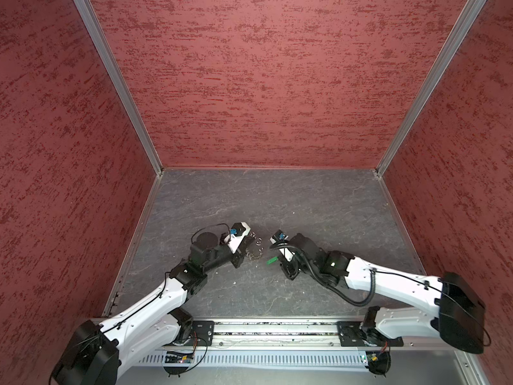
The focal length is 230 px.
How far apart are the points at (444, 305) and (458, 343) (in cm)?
10.5
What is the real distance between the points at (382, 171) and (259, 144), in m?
0.692
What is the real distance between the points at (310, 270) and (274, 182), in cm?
64.1
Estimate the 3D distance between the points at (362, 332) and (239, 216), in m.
0.622
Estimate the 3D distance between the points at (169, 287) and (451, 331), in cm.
59.1
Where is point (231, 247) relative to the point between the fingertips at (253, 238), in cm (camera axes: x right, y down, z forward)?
-6.4, 0.9, -8.2
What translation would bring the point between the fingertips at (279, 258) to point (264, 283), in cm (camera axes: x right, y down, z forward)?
-5.1, 10.9, 5.0
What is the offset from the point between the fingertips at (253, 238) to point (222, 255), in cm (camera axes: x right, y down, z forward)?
-8.6, 2.7, -10.3
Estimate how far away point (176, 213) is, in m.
1.057
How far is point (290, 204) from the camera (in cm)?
109.4
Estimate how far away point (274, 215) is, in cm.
105.5
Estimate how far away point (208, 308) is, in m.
0.801
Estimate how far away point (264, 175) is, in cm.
122.0
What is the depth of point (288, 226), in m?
1.024
